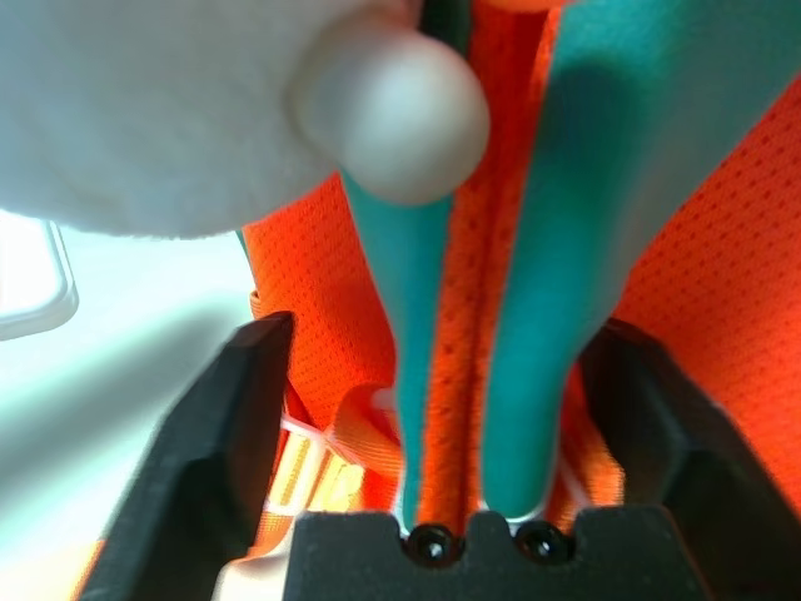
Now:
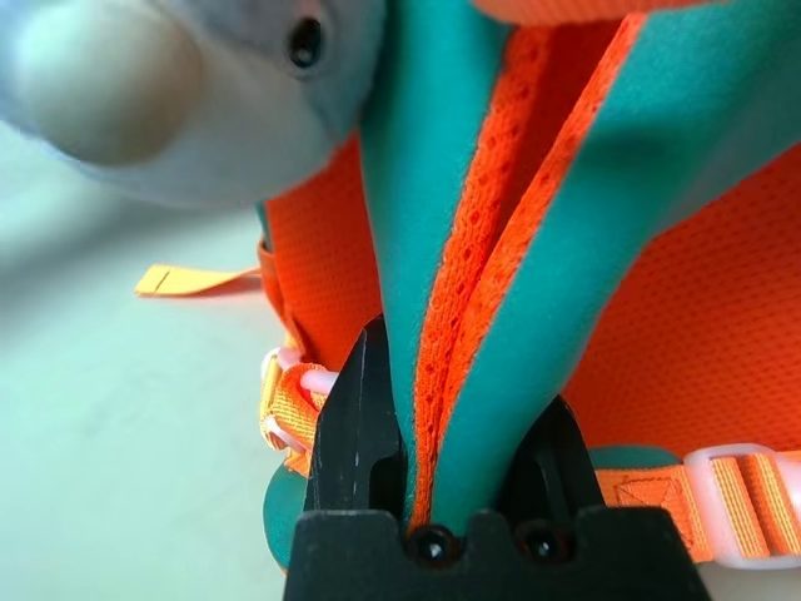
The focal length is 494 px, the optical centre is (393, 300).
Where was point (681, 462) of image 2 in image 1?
out of view
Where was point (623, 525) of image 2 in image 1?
on the gripper
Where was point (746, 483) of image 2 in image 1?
out of view
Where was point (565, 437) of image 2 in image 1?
on the gripper
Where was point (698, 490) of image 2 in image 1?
out of view
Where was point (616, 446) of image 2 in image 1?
out of view
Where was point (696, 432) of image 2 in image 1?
out of view
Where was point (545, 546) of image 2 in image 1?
on the gripper
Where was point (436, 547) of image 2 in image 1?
on the gripper
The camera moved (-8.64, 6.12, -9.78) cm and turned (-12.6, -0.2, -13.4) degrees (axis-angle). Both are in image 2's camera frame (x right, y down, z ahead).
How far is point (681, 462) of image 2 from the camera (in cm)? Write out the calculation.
Match in image 1: out of view, so can't triangulate
Estimated depth ≈ 14.4 cm
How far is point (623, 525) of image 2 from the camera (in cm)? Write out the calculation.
Match in image 1: it moves with the camera, so can't triangulate
Estimated depth ≈ 6.2 cm
